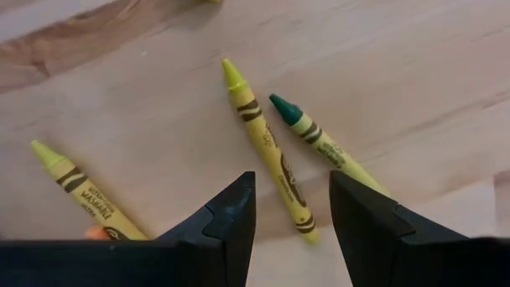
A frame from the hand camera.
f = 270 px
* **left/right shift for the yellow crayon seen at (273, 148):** Left 0.01 m
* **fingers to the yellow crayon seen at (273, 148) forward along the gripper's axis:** 0.01 m
